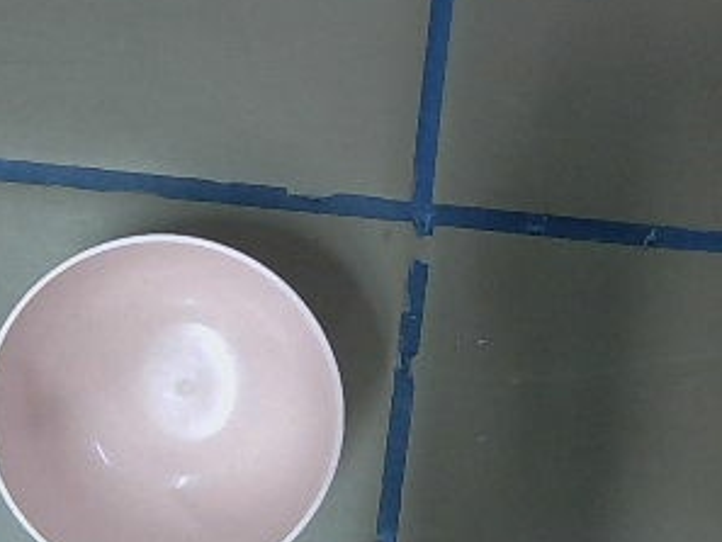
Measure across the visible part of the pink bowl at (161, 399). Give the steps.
Real size ≈ 14.9 cm
Edge pixels: (34, 286), (289, 540)
Size in the image = √((289 − 34)² + (540 − 286)²) = 360 px
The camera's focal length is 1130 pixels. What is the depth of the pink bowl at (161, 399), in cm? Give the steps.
Depth = focal length × real size ÷ size in the image = 1130 × 14.9 ÷ 360 = 46.8 cm
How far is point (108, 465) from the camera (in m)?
0.517
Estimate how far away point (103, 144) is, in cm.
51.6
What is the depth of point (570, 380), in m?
0.522
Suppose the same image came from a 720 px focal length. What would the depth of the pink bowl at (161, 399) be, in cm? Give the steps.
Depth = focal length × real size ÷ size in the image = 720 × 14.9 ÷ 360 = 29.8 cm
